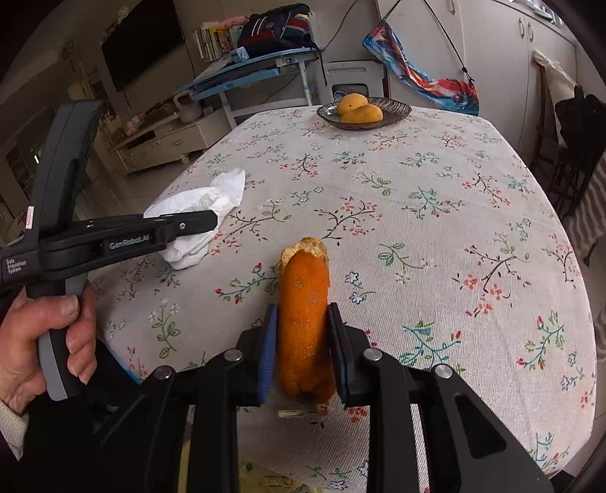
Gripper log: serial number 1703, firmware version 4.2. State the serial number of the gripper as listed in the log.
The gripper's serial number is 1703.
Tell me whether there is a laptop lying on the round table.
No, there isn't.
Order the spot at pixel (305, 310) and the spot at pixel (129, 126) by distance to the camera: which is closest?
the spot at pixel (305, 310)
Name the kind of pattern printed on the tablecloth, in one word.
Floral
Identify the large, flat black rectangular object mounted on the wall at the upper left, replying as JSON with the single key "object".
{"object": "television"}
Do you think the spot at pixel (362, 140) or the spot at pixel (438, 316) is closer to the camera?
the spot at pixel (438, 316)
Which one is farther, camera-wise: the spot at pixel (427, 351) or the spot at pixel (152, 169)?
the spot at pixel (152, 169)
